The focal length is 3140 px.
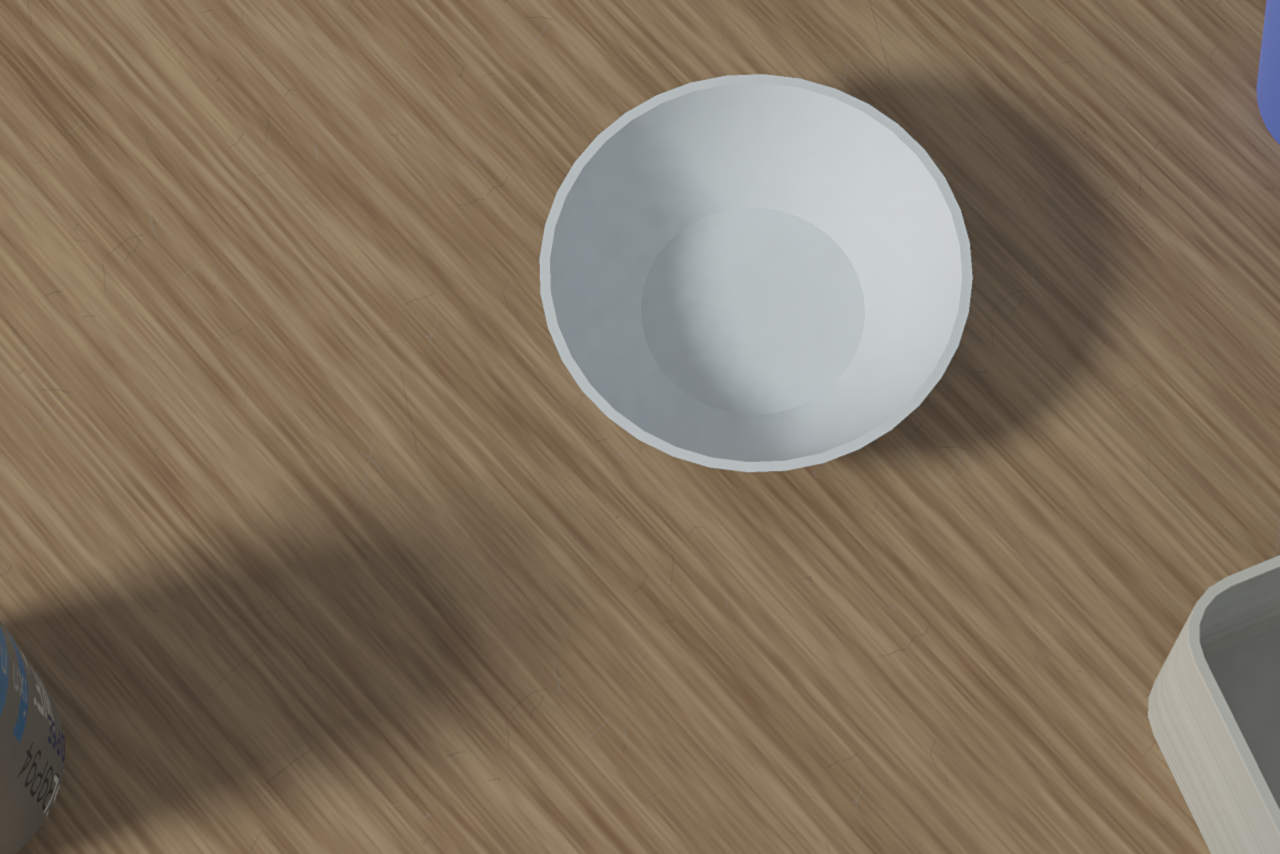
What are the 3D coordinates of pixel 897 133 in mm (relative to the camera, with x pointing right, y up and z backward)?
(77, 87, -934)

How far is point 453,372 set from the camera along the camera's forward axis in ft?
3.11

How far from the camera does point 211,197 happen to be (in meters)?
0.97

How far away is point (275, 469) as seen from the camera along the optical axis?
93.6 cm

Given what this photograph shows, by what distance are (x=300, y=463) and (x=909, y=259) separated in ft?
0.63

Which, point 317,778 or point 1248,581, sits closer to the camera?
point 1248,581

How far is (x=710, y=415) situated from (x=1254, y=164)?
189mm

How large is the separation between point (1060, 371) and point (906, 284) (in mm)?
54

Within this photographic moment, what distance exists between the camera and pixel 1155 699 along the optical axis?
0.89 meters

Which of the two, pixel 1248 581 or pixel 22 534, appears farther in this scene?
pixel 22 534

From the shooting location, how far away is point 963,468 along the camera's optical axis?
0.94m

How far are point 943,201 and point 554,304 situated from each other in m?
0.12

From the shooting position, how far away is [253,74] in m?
0.98

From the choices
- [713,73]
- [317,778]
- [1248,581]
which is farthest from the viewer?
[713,73]

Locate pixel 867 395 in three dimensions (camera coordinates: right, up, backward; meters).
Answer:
(0.067, 0.009, -0.929)

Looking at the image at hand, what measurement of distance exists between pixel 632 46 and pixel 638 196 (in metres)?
0.06

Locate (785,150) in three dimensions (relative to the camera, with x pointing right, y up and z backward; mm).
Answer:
(44, 84, -954)

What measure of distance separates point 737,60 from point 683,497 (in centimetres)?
14.6

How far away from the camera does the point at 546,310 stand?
36.03 inches

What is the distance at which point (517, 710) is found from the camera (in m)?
0.91

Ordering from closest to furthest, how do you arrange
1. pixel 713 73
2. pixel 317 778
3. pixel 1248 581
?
1. pixel 1248 581
2. pixel 317 778
3. pixel 713 73

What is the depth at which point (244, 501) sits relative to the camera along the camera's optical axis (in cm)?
93.3
